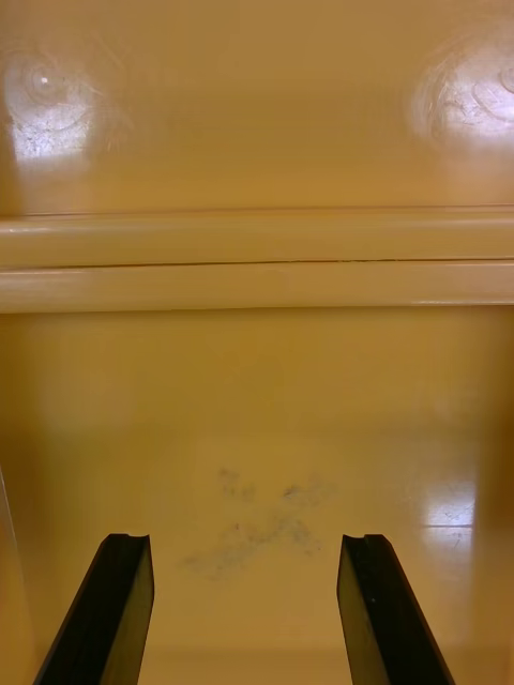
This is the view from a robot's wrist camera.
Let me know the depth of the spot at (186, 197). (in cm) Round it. 20 centimeters.
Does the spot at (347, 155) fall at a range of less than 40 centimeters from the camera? Yes.
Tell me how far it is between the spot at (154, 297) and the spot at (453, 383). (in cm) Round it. 16 centimeters.
